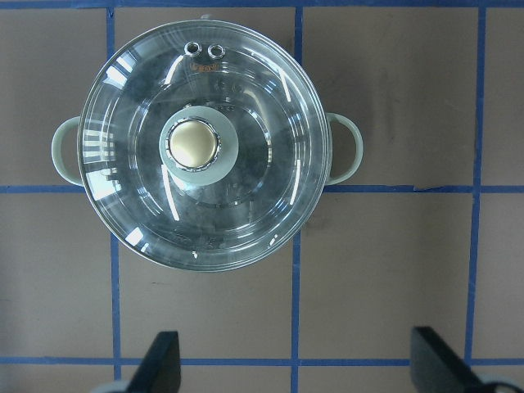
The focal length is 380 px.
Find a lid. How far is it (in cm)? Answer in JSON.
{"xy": [255, 205], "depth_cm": 43.2}
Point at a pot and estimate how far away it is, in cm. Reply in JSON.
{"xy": [359, 147], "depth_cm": 36.6}
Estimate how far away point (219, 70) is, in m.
0.40
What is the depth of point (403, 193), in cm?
50.1
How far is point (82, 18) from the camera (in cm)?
48.5
